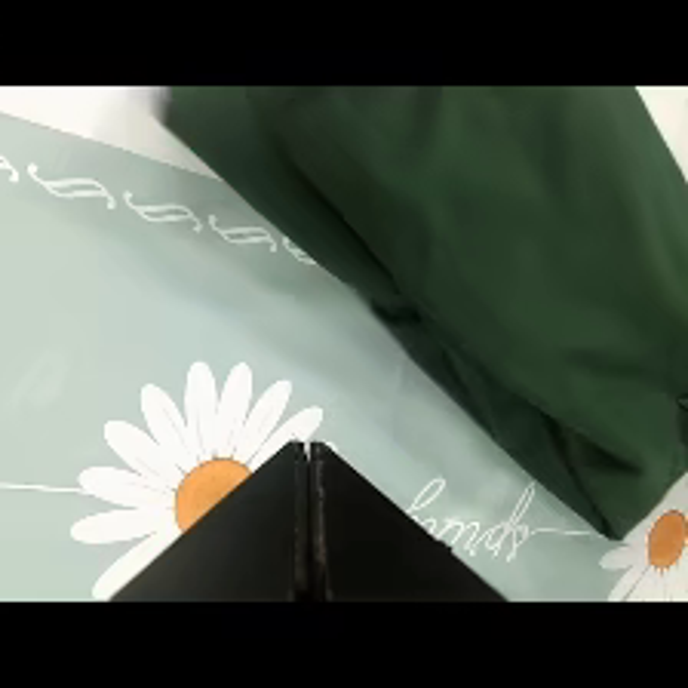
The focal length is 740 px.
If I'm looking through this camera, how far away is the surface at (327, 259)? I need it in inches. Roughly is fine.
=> Approx. 13 in
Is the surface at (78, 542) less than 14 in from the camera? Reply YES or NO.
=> YES
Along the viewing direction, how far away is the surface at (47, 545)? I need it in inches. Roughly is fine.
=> Approx. 11 in
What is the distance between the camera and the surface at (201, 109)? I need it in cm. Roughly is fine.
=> Approx. 29 cm
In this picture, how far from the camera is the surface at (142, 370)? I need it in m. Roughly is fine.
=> Approx. 0.29 m
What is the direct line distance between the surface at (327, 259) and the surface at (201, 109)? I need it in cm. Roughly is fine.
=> Approx. 8 cm
